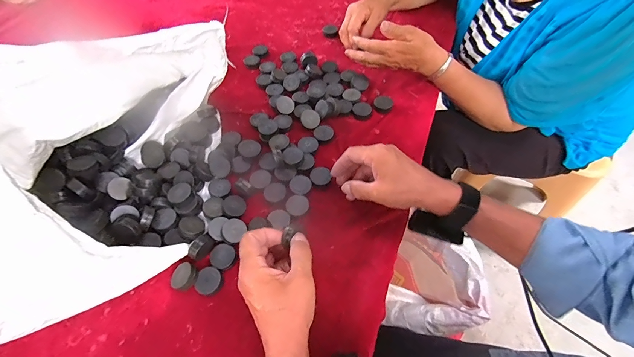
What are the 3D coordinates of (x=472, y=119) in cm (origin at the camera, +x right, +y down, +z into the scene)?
(31.1, -11.7, 59.8)

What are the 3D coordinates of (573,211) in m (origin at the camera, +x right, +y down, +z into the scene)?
(1.042, 0.135, 1.215)

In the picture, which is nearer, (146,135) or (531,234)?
(531,234)

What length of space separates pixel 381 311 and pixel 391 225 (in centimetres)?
10.9

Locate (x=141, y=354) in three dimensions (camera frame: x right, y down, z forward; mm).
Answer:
(-197, 197, 336)

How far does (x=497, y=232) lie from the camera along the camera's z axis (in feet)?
1.118

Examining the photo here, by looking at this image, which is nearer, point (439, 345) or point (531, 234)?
point (531, 234)

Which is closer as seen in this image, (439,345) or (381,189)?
(381,189)

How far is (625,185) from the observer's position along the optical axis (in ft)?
4.091

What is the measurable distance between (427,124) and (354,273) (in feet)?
0.981

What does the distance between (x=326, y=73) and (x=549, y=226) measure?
17.25 inches

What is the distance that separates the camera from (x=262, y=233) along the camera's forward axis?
33.4 cm

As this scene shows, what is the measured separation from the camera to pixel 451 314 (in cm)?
56.2

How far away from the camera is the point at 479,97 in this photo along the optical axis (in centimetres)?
55.4

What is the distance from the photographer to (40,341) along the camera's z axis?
1.132 ft

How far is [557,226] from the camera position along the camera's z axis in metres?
0.325

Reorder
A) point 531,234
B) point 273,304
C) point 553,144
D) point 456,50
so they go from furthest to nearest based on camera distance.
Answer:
point 456,50 > point 553,144 > point 531,234 > point 273,304

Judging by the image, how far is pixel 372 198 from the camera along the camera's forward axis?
0.376m

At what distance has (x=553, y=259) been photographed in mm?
320

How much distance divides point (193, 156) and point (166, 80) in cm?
14.2

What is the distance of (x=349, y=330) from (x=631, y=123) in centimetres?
71.0

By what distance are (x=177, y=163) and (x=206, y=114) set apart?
0.109m

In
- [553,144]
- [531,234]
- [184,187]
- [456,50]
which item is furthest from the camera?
[456,50]
